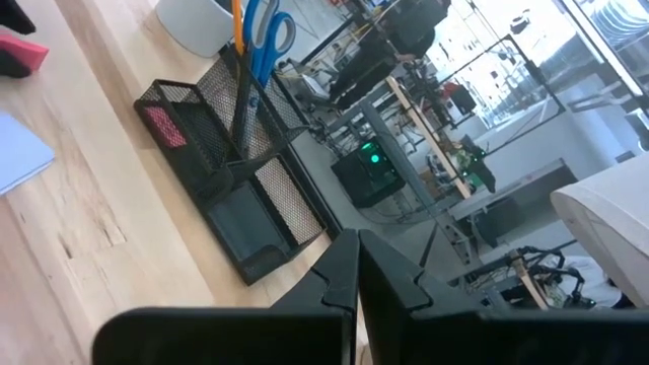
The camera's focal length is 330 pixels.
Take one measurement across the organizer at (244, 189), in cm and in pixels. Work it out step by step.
True size ≈ 14.0 cm
Opposite edges: (188, 192), (303, 119)
Apparent size = √((303 − 188)² + (192 − 119)²) = 136 px
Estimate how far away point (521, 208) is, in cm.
415.4
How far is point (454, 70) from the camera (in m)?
3.35
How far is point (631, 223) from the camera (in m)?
0.22
